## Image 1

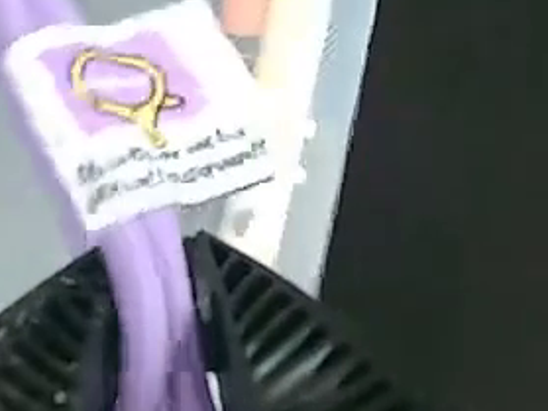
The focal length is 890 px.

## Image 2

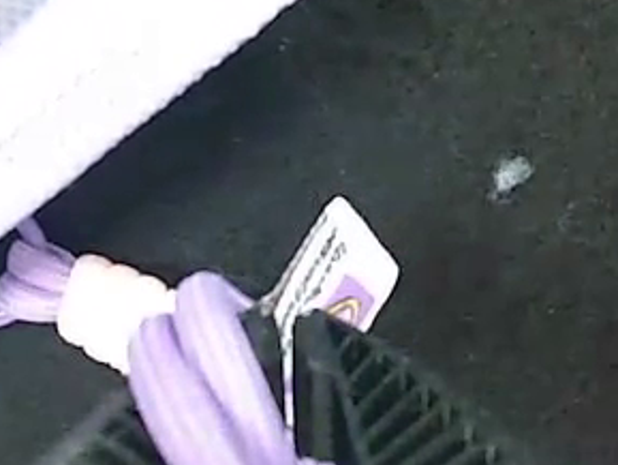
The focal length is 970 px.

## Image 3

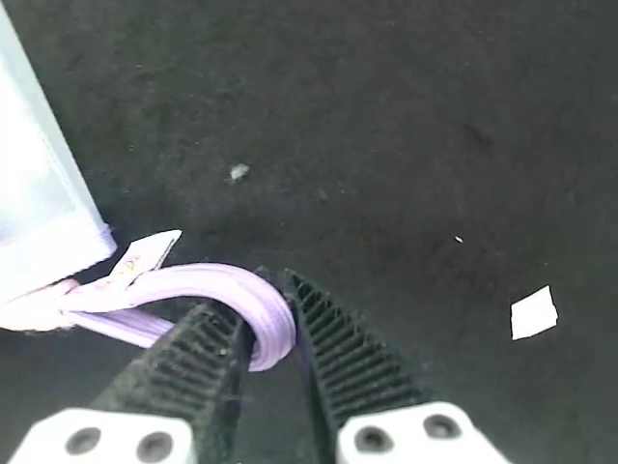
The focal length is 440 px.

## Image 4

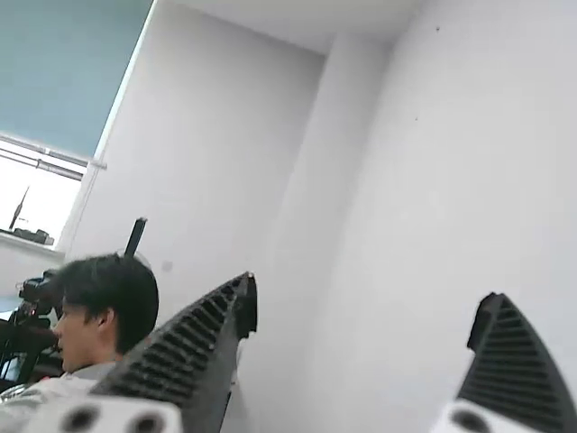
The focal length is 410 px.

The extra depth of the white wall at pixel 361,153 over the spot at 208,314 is 79.6 inches.
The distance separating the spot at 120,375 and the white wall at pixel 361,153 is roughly 83.4 inches.
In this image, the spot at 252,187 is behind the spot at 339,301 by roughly 29.5 inches.
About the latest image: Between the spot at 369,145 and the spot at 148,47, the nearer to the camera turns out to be the spot at 369,145.
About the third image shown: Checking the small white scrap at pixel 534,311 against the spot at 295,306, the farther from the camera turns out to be the small white scrap at pixel 534,311.
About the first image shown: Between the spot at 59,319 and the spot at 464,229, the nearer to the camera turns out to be the spot at 59,319.
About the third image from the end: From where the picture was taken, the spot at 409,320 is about 7.1 inches away.
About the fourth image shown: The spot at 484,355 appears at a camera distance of 3.6 inches.
